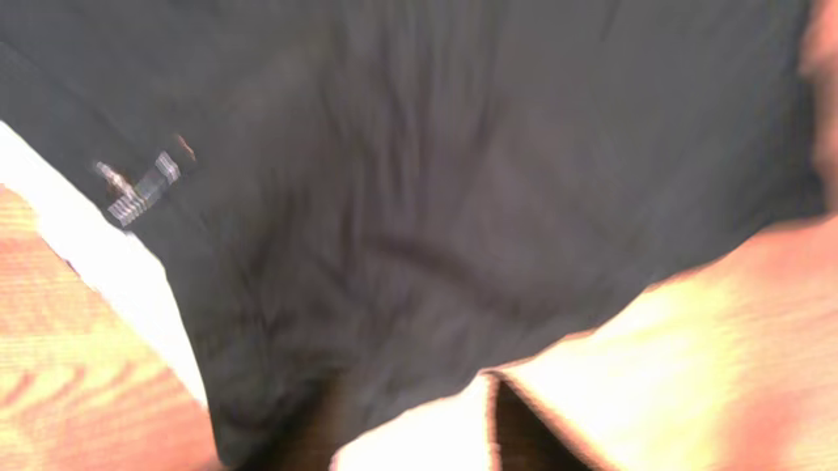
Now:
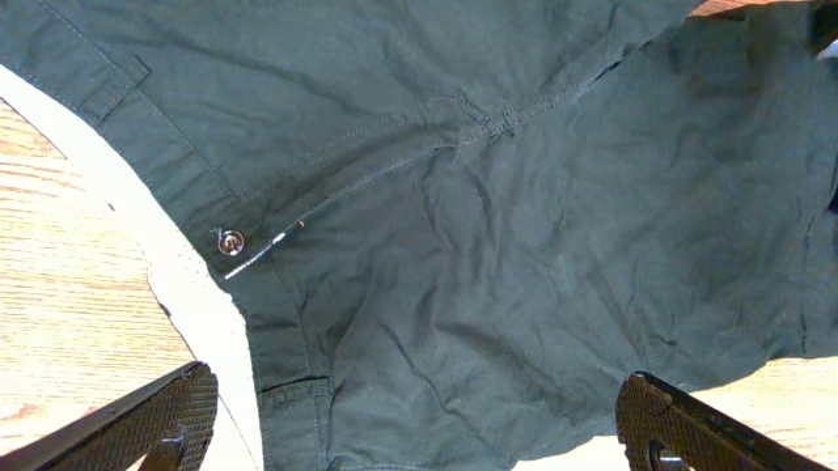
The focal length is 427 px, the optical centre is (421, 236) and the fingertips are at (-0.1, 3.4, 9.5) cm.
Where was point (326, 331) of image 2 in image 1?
[249, 266]
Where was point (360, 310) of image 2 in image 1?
[276, 241]
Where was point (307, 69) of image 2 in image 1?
out of view
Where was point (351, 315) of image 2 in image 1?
[268, 248]
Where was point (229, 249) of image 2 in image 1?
[118, 192]
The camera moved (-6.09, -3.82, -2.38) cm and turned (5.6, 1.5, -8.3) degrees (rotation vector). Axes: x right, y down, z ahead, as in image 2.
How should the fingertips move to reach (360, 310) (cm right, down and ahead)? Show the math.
Match in image 1: (276, 241)
Lens distortion: small
Without the rotation = (276, 241) rotated by (-5.6, -1.5, 8.3) degrees = (261, 261)
Disparity in x = 261 − 360 = -99 px
Pixels from centre = 261 − 421 = -160 px
Depth = (focal length × move right − pixels from centre × move ahead) / disparity = (427 × (-6.09) − (-160) × (-2.38)) / (-99) = (-2600.43 − 380.8) / (-99) = -2981.23 / (-99) = 30.1 cm
Right of the camera = (x − centre x) × depth / focal length = (360 − 421) × 30.1 / 427 = -4.3 cm
Down from the camera = (y − centre y) × depth / focal length = (310 − 236) × 30.1 / 427 = 5.2 cm
From the fingertips = (right, down, depth) − fingertips = (-4.3, 5.2, 30.1) − (-0.1, 3.4, 9.5) = (-4.2, 1.8, 20.6) cm
Would closing now pinch that exact spot? no
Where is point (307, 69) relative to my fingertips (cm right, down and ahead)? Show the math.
Match in image 1: out of view, so can't triangulate
Depth ≈ 27.3 cm
Right of the camera ≈ -7.4 cm
Down from the camera ≈ -10.8 cm
From the fingertips = (right, down, depth) − fingertips = (-7.4, -10.8, 27.3) − (-0.1, 3.4, 9.5) = (-7.3, -14.2, 17.8) cm
Would closing now pinch that exact spot? no
